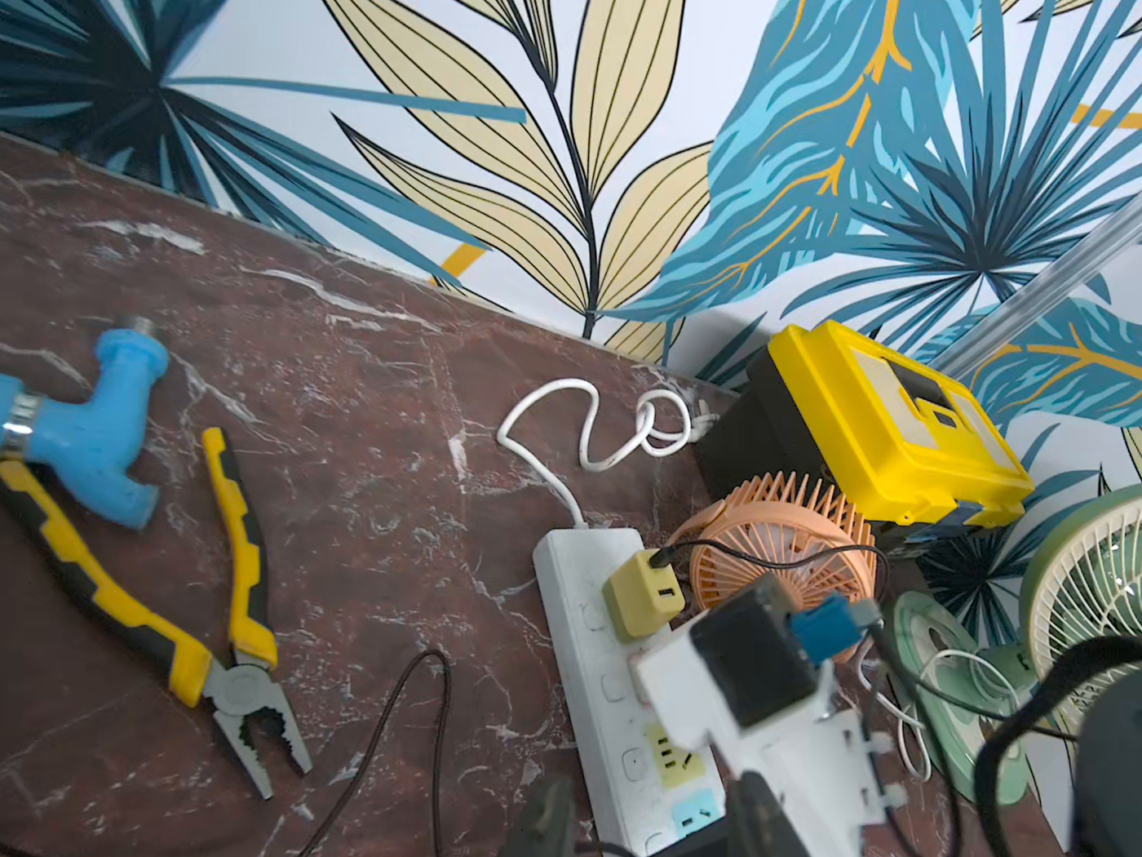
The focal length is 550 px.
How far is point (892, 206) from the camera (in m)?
0.578
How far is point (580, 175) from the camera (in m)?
0.458
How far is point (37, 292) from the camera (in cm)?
28.3
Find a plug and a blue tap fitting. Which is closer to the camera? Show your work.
Plug: at (641, 589), depth ≈ 33.5 cm
Blue tap fitting: at (86, 446), depth ≈ 24.1 cm
Compare the depths: 24.1 < 33.5
Answer: blue tap fitting
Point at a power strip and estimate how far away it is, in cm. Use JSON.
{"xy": [657, 793], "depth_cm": 31.4}
